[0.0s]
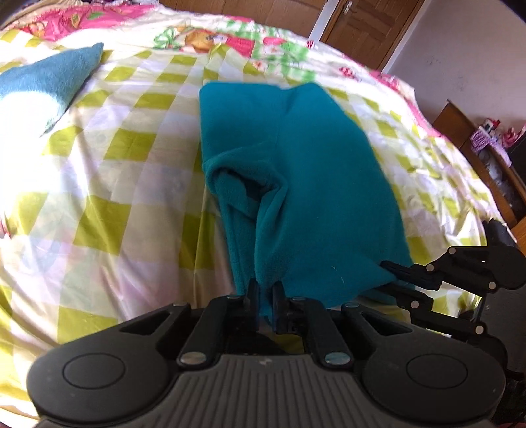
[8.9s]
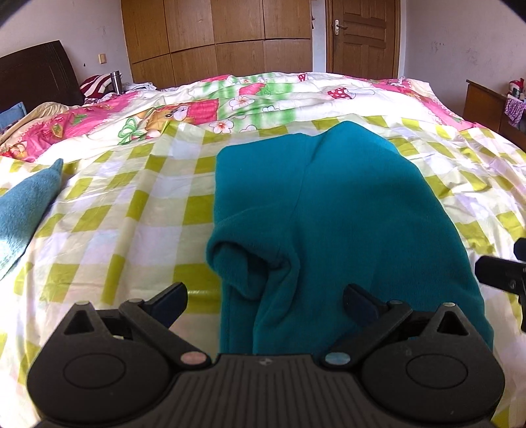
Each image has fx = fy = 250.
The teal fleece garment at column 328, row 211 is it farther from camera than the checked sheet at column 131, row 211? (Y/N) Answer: N
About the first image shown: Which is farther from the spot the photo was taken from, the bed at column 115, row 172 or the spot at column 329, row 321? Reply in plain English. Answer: For the bed at column 115, row 172 versus the spot at column 329, row 321, the deeper object is the bed at column 115, row 172.
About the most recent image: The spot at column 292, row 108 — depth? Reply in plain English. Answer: Looking through the camera, the spot at column 292, row 108 is about 520 mm away.
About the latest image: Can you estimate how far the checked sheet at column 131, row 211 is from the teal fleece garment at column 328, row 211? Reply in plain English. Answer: The distance of the teal fleece garment at column 328, row 211 from the checked sheet at column 131, row 211 is about 228 mm.
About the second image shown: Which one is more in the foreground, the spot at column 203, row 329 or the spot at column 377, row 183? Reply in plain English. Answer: Looking at the spot at column 203, row 329 and the spot at column 377, row 183, what sits nearer the lens is the spot at column 203, row 329.
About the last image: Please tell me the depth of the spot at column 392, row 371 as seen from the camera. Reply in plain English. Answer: The camera depth at the spot at column 392, row 371 is 49 mm.
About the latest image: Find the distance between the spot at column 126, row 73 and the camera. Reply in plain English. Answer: The spot at column 126, row 73 sits 1652 mm from the camera.
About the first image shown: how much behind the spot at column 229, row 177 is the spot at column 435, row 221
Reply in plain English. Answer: Relative to the camera, the spot at column 435, row 221 is deeper than the spot at column 229, row 177 by 183 mm.
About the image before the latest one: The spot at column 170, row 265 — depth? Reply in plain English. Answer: From the lens, the spot at column 170, row 265 is about 199 mm away.
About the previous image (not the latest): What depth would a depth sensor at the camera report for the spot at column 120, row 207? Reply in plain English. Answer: Along the camera's viewing axis, the spot at column 120, row 207 is 207 mm out.
